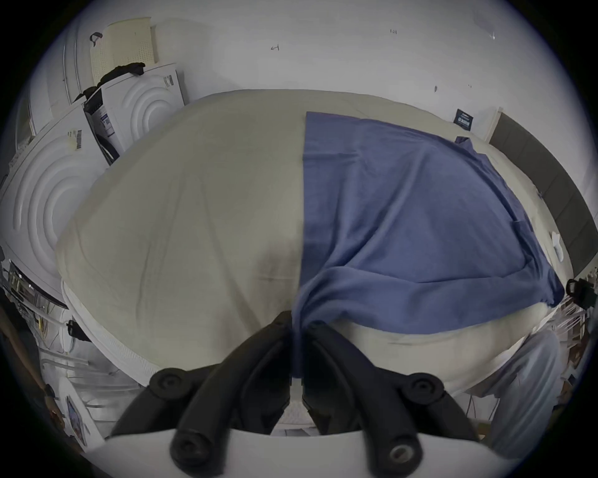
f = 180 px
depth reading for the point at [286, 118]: 35.4 centimeters.
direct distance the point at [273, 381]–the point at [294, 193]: 18.0 centimeters.
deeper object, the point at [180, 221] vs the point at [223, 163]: The point at [223, 163].
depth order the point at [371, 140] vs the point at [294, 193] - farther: The point at [371, 140].
